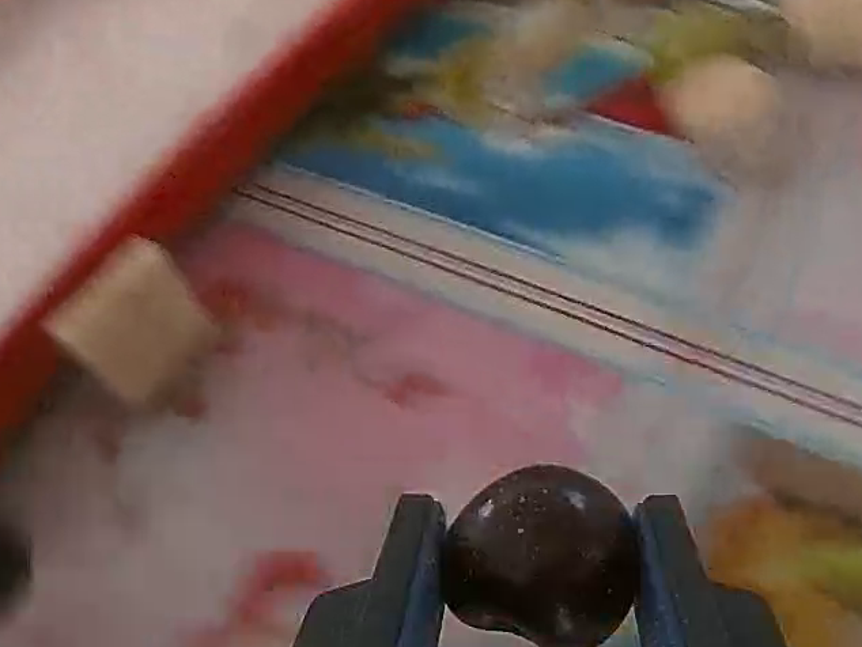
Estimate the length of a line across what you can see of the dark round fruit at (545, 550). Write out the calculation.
Physical size ≈ 2.4 cm
Opposite edges: (518, 633), (573, 471)
Apparent size = √((573 - 518)² + (633 - 471)²) = 171 px
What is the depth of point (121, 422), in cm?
18.3
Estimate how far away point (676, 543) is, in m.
0.10
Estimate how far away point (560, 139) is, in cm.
21.7
